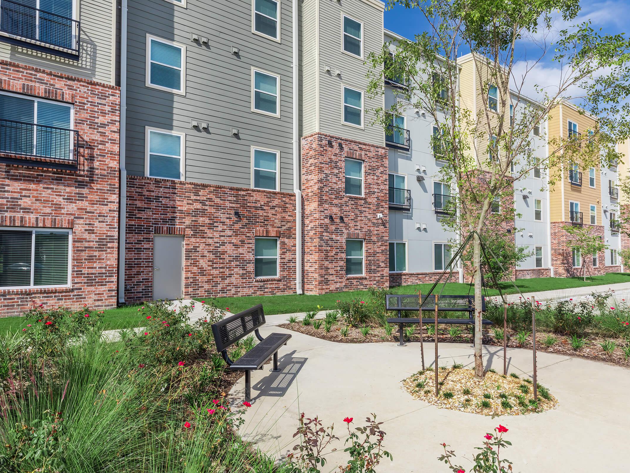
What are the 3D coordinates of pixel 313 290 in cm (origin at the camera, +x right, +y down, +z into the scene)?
(-6, 229, 1599)

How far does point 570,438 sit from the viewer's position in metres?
3.78

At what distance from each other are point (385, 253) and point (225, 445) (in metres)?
15.7

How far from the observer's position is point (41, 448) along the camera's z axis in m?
2.21

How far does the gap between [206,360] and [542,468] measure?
4636 millimetres

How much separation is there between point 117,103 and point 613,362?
46.1ft

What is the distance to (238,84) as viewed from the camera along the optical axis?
15.1 metres

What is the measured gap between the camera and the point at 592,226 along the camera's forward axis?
32.3 meters

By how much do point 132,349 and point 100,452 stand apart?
2796mm

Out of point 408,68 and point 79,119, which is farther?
point 79,119

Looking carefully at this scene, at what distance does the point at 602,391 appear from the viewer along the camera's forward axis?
5114 mm

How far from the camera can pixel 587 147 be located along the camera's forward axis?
19.7 feet

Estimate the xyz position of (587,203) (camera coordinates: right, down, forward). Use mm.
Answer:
(23733, -2898, 32662)

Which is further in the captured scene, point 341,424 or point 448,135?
point 448,135

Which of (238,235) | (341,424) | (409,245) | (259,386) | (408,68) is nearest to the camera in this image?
(341,424)

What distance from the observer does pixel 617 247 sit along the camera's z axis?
121 ft

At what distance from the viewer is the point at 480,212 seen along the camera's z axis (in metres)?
6.72

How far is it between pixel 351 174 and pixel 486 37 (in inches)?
443

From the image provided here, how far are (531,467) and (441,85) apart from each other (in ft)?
18.5

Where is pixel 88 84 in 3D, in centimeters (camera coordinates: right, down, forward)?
(-680, -457, 1123)

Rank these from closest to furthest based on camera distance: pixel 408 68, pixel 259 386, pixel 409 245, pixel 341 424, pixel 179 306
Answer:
pixel 341 424 → pixel 259 386 → pixel 408 68 → pixel 179 306 → pixel 409 245

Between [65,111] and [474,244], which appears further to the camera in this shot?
[65,111]

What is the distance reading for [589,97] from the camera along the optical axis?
19.7 feet
